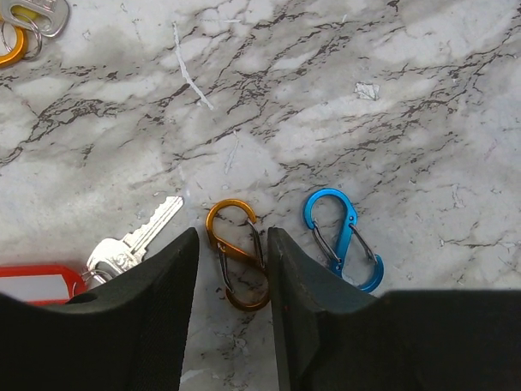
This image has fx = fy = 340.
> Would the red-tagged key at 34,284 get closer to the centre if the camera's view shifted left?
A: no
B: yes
B
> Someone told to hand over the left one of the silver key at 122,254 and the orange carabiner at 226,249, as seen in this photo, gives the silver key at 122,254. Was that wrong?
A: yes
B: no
B
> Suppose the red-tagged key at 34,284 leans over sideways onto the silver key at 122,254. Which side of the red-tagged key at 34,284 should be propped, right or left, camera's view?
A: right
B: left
A
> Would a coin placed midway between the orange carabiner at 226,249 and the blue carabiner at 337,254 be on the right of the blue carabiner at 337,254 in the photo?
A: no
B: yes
A
